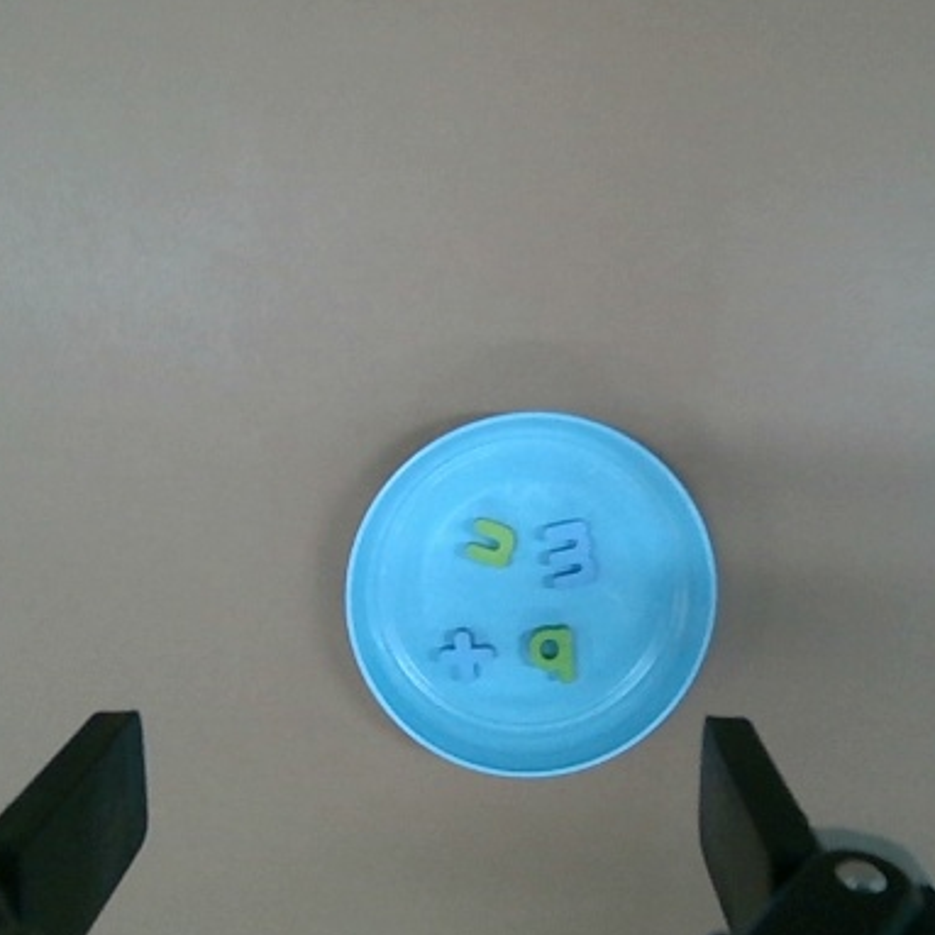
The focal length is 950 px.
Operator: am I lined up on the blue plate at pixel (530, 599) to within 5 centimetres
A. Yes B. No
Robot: B.
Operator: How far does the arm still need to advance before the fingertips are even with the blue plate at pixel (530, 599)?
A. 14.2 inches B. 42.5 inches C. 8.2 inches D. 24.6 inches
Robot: A.
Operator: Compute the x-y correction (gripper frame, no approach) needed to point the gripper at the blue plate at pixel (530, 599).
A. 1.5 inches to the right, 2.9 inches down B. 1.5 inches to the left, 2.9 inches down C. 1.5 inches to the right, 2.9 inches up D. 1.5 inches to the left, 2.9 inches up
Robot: A.
